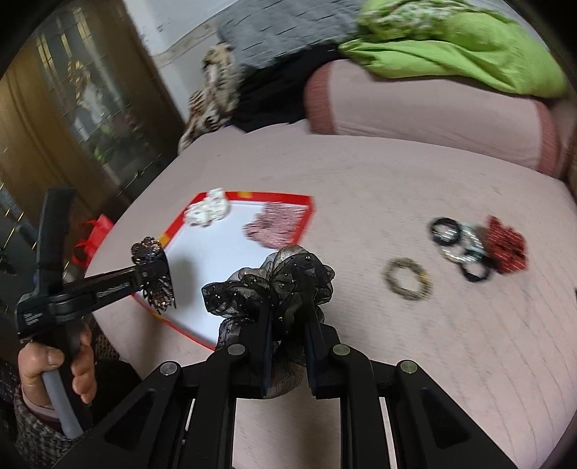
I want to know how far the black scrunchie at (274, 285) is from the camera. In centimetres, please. 11.3 centimetres.
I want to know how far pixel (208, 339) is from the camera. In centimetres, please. 25.9 centimetres.
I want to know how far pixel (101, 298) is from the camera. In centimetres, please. 12.0 centimetres.
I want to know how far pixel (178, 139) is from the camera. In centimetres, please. 108.0 centimetres.
